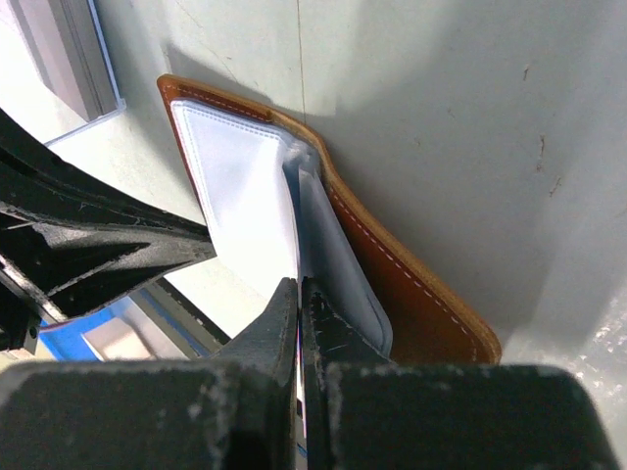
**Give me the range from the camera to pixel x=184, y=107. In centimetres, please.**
15.8 centimetres

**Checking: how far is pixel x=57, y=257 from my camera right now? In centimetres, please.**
18.6 centimetres

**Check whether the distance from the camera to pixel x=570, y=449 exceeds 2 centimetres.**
Yep

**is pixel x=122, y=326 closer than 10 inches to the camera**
Nope

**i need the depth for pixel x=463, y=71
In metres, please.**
0.089 metres

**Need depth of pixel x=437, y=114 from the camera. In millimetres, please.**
99 millimetres

